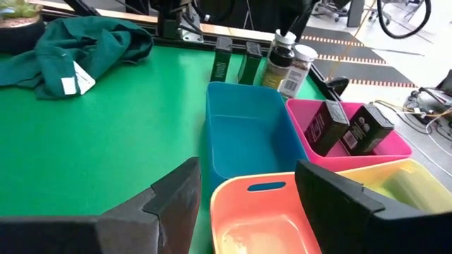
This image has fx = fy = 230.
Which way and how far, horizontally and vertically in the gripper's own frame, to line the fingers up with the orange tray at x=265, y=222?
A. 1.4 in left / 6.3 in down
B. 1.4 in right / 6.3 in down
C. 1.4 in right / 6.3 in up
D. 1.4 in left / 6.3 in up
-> B. 1.4 in right / 6.3 in down
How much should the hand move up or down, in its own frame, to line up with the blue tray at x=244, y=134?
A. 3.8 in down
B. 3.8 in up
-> A. 3.8 in down
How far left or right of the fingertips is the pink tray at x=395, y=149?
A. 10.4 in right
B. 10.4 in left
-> A. 10.4 in right
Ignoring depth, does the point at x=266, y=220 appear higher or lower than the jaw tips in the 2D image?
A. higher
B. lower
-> B. lower
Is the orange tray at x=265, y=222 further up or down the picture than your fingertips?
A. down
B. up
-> A. down
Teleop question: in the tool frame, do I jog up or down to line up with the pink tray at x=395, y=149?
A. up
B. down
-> B. down
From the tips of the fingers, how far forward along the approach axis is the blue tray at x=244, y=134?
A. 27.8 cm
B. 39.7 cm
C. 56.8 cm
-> A. 27.8 cm
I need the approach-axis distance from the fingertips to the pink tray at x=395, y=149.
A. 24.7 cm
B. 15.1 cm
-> A. 24.7 cm
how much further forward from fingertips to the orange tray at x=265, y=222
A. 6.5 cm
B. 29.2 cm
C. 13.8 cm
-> C. 13.8 cm
